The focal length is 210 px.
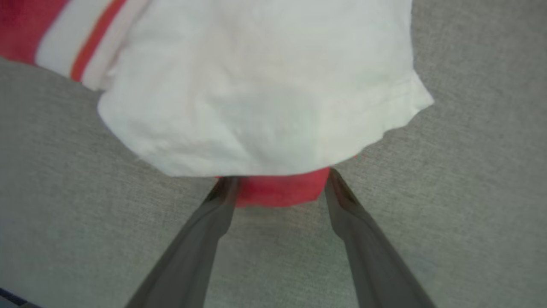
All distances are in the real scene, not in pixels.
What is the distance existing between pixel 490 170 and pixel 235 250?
0.138m

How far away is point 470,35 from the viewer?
0.096 meters

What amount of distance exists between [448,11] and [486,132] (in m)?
0.061

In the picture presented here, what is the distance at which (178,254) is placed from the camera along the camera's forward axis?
0.203 ft

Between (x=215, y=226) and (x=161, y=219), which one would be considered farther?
(x=161, y=219)

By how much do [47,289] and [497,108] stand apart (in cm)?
28.2

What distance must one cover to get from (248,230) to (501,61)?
0.497 feet

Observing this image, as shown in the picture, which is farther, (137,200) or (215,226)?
(137,200)

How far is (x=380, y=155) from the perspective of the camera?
10.1cm

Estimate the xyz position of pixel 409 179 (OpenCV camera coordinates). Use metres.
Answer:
(0.066, 0.013, 0.102)

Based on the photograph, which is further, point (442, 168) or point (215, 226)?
point (442, 168)

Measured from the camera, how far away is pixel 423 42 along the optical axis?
96 millimetres

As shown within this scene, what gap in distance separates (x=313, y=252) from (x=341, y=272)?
0.019 meters

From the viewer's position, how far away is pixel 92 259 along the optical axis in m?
0.117

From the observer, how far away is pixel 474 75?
0.320 feet

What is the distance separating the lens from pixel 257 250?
110 mm

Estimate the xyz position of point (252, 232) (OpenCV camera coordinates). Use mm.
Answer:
(-11, 41, 109)

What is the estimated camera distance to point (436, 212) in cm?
10.4

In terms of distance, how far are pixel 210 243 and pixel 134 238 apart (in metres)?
0.067

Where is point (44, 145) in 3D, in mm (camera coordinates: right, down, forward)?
(-123, -4, 107)

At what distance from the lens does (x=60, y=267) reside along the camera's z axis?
12.1 cm
